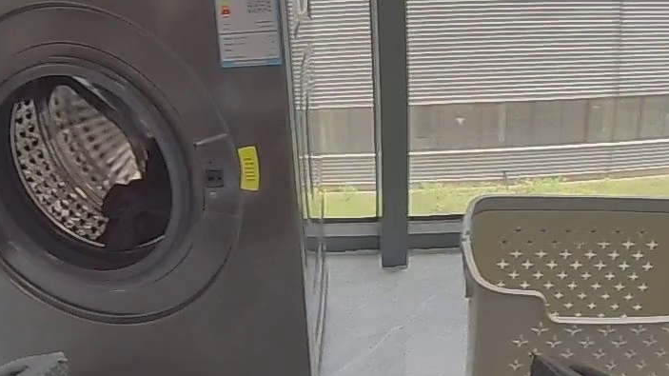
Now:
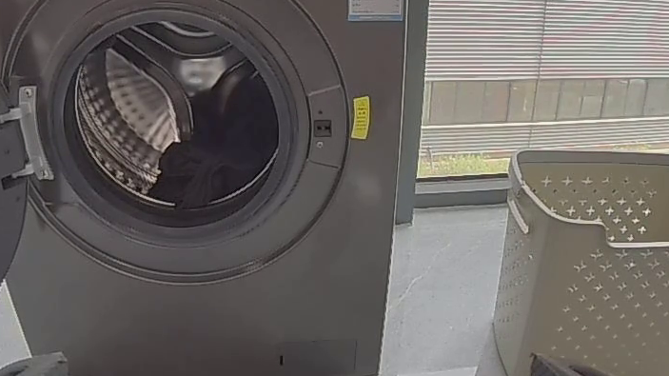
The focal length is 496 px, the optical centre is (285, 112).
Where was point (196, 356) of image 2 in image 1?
out of view
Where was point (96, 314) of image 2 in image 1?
[40, 345]
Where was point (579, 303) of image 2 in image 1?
out of view
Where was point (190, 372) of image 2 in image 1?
out of view
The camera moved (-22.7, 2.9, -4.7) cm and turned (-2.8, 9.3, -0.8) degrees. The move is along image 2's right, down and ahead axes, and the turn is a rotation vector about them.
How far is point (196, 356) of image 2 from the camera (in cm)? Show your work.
Match in image 1: out of view, so can't triangulate
Depth by eye ≈ 73.2 cm
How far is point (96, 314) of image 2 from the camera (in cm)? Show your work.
Match in image 1: (40, 345)
Lens distortion: too large to triangulate
Depth by eye ≈ 70.3 cm
